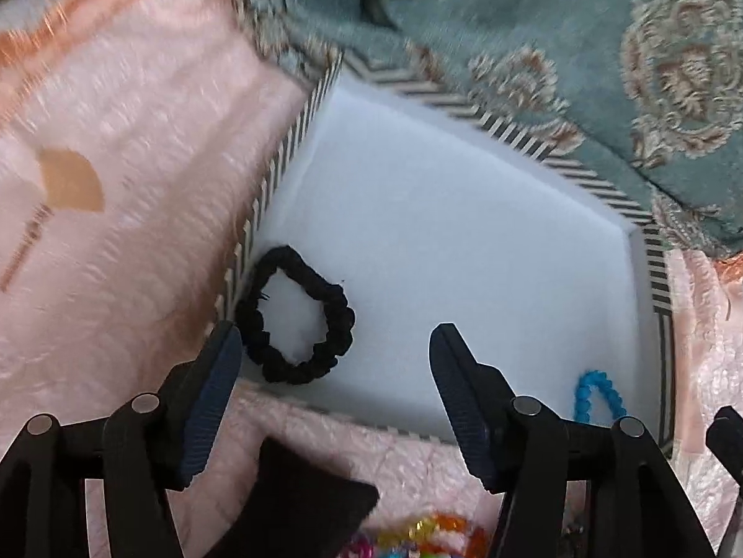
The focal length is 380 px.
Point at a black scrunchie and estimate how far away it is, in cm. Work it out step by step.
Position in the image: (278, 370)
Edge pixels: (247, 289), (337, 360)
Size in the image = √((337 - 247)² + (360 - 289)²) = 115 px
Real size ≈ 5.6 cm
Depth = focal length × real size / size in the image = 380 × 5.6 / 115 = 18.5 cm
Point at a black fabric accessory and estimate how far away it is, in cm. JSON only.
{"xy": [302, 513], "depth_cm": 12.5}
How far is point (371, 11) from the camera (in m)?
0.309
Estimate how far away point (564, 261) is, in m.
0.258
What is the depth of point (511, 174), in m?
0.284
